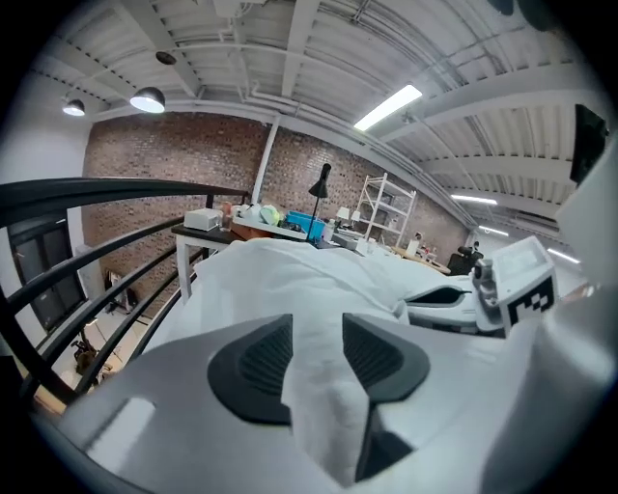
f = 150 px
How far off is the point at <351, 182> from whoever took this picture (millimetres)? 2962 mm.
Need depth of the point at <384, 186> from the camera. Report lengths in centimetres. 272 cm.
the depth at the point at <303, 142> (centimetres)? 252 cm.
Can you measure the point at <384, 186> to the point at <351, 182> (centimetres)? 69 cm.
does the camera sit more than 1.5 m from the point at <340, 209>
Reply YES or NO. YES.
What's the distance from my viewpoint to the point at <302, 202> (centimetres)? 285 cm.
